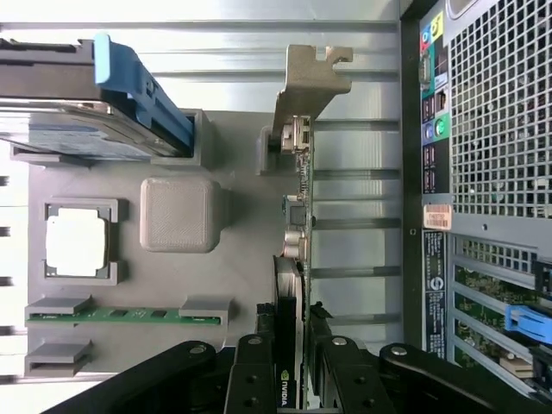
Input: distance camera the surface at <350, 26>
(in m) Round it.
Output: Roughly 0.27 m from the viewpoint.
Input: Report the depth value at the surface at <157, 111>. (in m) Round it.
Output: I'd estimate 0.15 m.
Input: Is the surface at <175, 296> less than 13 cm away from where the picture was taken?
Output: no
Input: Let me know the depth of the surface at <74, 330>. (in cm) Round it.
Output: 26 cm.
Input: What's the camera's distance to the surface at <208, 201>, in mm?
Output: Its depth is about 128 mm.
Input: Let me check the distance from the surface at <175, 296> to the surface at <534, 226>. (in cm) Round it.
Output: About 24 cm, straight-line.
